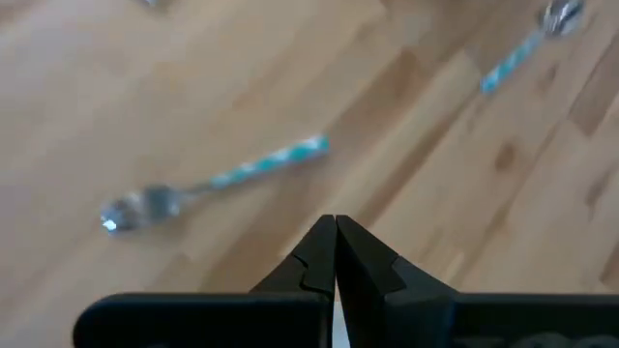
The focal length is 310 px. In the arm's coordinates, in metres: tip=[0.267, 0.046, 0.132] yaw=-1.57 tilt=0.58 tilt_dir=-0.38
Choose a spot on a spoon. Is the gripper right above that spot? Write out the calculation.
Spoon: at (153, 204)
Where the gripper would land: (281, 233)
Offset right in the image ≈ -0.098 m
Offset up in the image ≈ 0.022 m
Image right, in the arm's axes = (cos(yaw), sin(yaw)) = (cos(-1.57), sin(-1.57)) = (0.001, -1.000)
Image up, in the arm's axes = (-sin(yaw), cos(yaw)) = (1.000, 0.001)
Move = offset right × image right + offset up × image up = -0.098 × (0.001, -1.000) + 0.022 × (1.000, 0.001) = (0.022, 0.098) m
Target = tip + move = (0.267, 0.046) + (0.022, 0.098) = (0.289, 0.144) m
Distance to move = √(0.022² + 0.098²) = 0.100 m
Lined up (within 0.02 m)? 0.100 ≥ 0.02, so no
